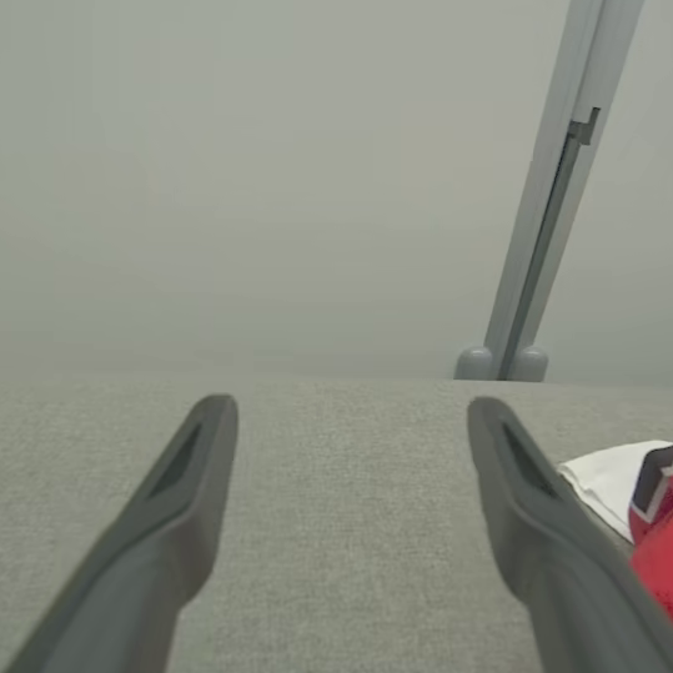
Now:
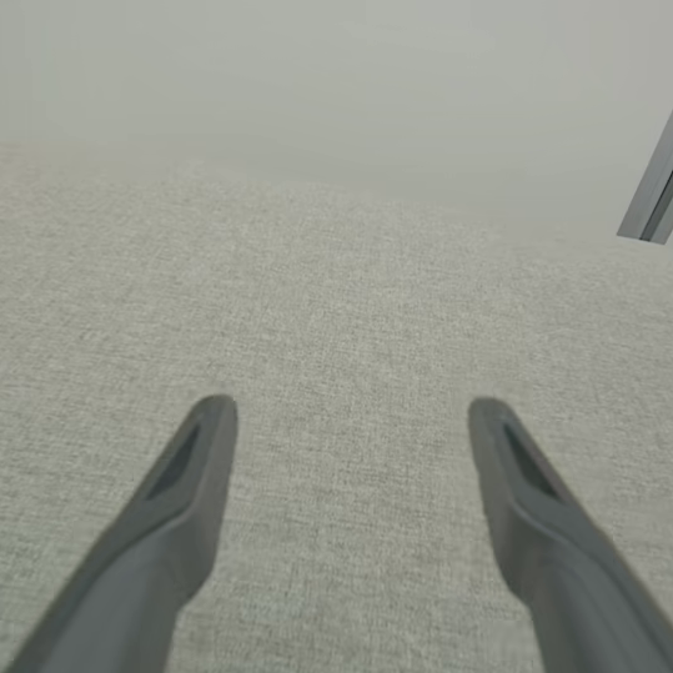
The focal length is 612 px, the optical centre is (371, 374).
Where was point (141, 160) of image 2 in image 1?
out of view
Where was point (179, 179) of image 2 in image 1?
out of view
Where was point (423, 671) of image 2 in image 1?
out of view
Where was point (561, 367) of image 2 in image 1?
out of view
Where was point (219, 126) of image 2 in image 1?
[24, 293]
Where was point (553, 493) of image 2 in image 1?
on the gripper
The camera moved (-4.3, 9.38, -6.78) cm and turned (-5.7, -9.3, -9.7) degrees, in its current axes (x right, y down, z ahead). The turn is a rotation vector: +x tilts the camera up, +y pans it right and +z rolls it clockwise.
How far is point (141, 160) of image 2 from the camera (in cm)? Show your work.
In image 1: out of view, so can't triangulate
Estimated depth ≈ 38.6 cm
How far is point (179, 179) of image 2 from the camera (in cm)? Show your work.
In image 1: out of view, so can't triangulate
Estimated depth ≈ 37.0 cm
